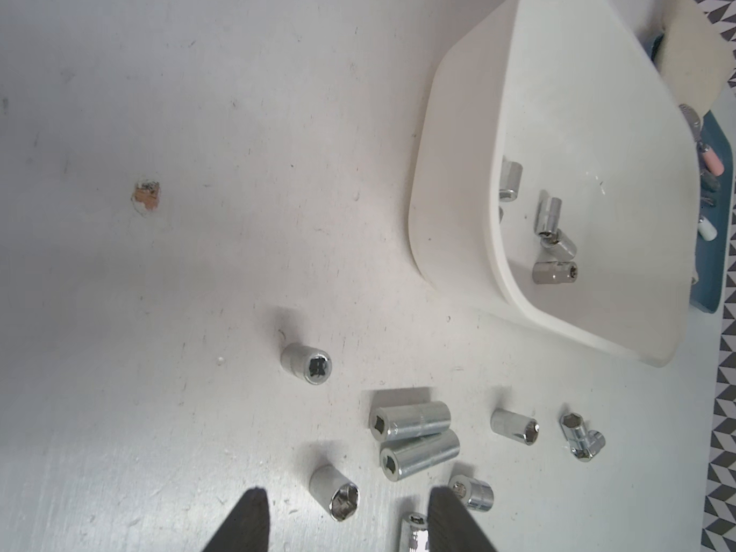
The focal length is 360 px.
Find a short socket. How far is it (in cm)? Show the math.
Position in the image: (302, 359)
Edges: (282, 350), (330, 374)
Apparent size = sqrt((330 - 282)**2 + (374 - 350)**2) = 54 px
Actual size ~ 2.5 cm
Distance = focal length * actual size / apparent size = 360 * 2.5 / 54 = 16.7 cm
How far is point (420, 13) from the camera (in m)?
0.211
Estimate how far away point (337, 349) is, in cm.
18.7
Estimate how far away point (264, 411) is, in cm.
16.7
